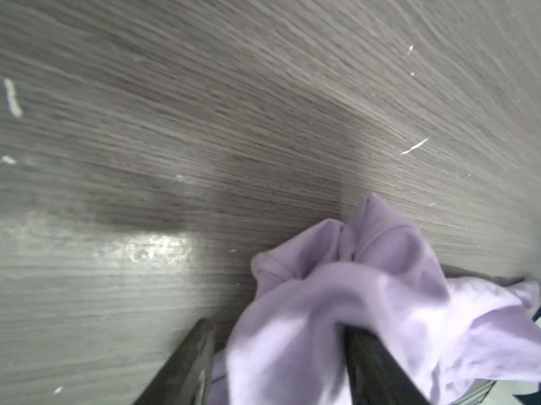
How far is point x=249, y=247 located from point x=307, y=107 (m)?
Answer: Close to 0.071 meters.
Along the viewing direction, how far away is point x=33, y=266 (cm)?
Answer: Around 9.8 centimeters.
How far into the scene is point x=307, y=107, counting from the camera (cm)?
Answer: 11.8 centimeters.
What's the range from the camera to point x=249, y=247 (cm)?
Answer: Point x=249, y=247 sits about 13.8 centimeters away.
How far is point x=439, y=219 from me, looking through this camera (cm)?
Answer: Close to 21.4 centimeters.
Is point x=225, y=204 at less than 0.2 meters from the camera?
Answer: Yes
